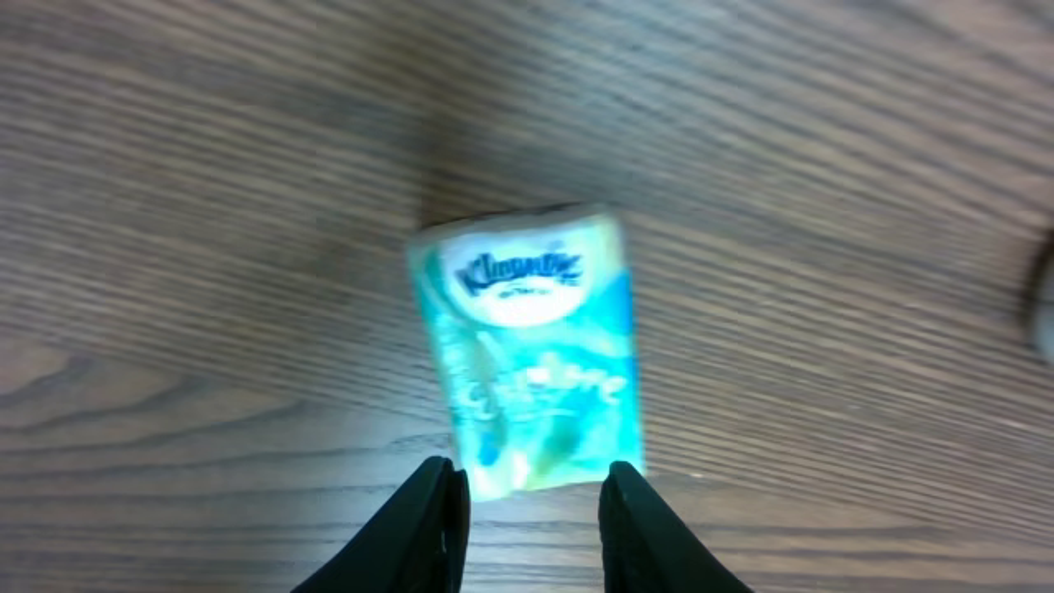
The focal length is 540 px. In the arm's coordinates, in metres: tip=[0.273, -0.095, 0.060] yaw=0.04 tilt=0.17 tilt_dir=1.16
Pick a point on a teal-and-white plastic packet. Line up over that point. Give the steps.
Teal-and-white plastic packet: at (521, 272)
Going straight down, the gripper lands at: (512, 381)
Offset right in the picture ≈ 0.002 m
Offset up in the picture ≈ 0.028 m
Picture right, in the arm's axes = (cos(yaw), sin(yaw)) = (cos(0.04), sin(0.04)) = (0.999, 0.040)
Picture up, in the arm's axes = (-sin(yaw), cos(yaw)) = (-0.040, 0.999)
Move = offset right * picture right + offset up * picture up = 0.002 * (0.999, 0.040) + 0.028 * (-0.040, 0.999) = (0.001, 0.028) m
Goal = tip + move = (0.273, -0.095) + (0.001, 0.028) = (0.274, -0.067) m
Distance to move = sqrt(0.001^2 + 0.028^2) = 0.028 m
Lined up before the move (within 0.02 m)? 0.028 >= 0.02, so no
